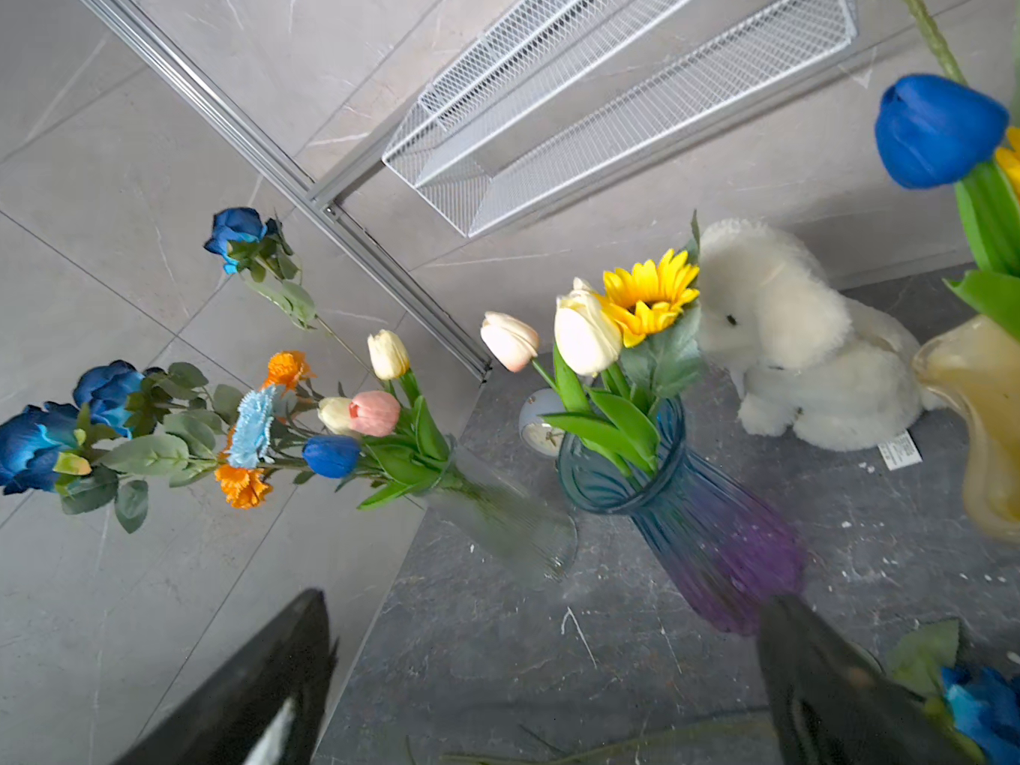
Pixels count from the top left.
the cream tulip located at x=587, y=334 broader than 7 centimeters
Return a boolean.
false
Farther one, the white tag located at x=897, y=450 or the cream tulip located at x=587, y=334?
white tag
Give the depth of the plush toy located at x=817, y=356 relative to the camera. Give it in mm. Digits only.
358
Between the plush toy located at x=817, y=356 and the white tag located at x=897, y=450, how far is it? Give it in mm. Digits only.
155
